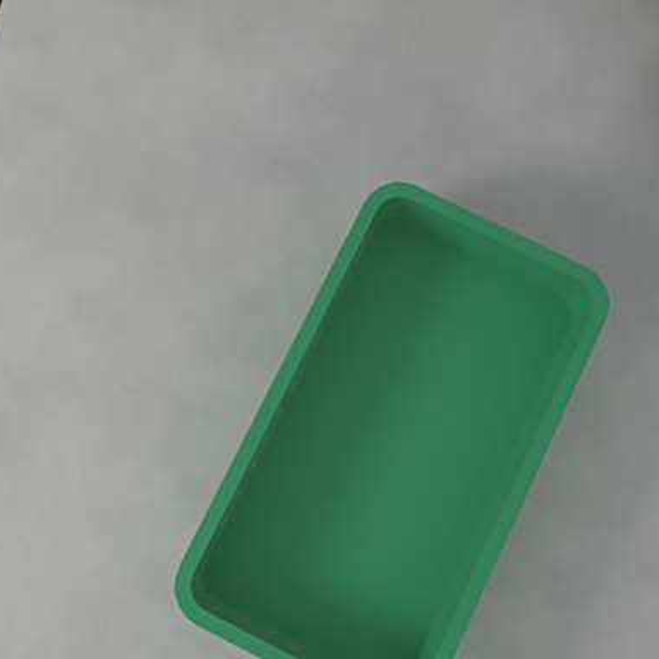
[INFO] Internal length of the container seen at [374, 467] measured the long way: 15.6 cm
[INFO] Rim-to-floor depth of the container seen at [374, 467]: 2.8 cm
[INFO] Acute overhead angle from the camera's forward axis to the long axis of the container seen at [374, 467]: 24 degrees
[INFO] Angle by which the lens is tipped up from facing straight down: 9 degrees
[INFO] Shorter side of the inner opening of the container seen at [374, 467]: 8.3 cm
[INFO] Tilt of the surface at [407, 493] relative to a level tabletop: 0 degrees
